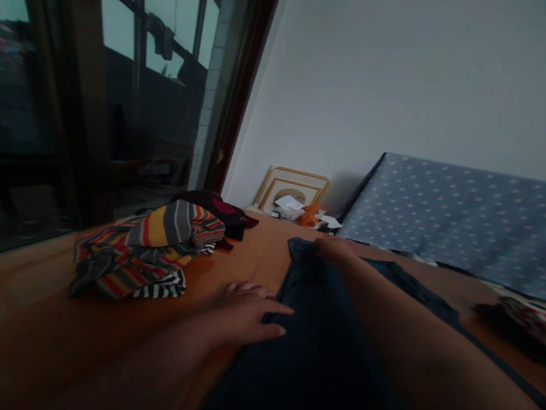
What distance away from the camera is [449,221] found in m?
1.297

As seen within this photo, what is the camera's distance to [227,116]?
1.159 metres

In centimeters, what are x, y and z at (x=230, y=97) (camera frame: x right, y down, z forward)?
(-26.7, -87.8, 112.6)

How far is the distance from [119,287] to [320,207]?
1.328 metres

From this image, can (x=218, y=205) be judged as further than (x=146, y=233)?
Yes

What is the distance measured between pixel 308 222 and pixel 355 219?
0.311 metres

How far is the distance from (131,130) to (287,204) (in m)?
1.711

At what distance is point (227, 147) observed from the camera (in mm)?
1238

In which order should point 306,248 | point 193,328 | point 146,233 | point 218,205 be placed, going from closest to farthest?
point 193,328 → point 146,233 → point 218,205 → point 306,248

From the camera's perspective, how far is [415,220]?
1.303 m

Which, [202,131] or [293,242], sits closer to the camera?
[293,242]

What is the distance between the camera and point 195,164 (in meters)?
1.352

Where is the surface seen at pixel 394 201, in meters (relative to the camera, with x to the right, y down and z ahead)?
(0.730, -0.025, 1.266)

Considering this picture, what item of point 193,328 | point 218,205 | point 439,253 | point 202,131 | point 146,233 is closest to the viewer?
point 193,328

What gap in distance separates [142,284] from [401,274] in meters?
0.707

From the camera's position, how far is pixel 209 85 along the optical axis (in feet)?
3.680

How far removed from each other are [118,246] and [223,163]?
116.6 cm

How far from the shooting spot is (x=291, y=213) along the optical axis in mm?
1385

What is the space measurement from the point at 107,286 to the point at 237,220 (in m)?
0.379

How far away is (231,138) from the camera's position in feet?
4.009

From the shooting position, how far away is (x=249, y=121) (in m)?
1.390

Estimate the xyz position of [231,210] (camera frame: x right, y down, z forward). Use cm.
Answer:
(-13.4, 2.2, 57.1)
